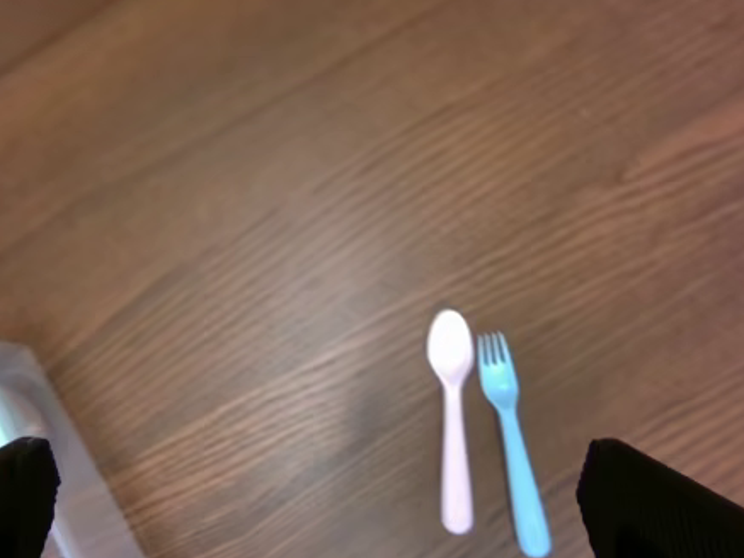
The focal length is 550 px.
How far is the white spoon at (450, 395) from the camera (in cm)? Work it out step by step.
True span ≈ 15.9 cm
Opposite edges: (450, 310), (450, 531)
Span in the image = 531 − 310 = 221 px
Distance from the camera = focal length × true span ÷ span in the image = 550 × 15.9 ÷ 221 = 39.6 cm
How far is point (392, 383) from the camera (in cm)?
42.4
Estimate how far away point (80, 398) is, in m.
0.45
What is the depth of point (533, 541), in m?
0.38
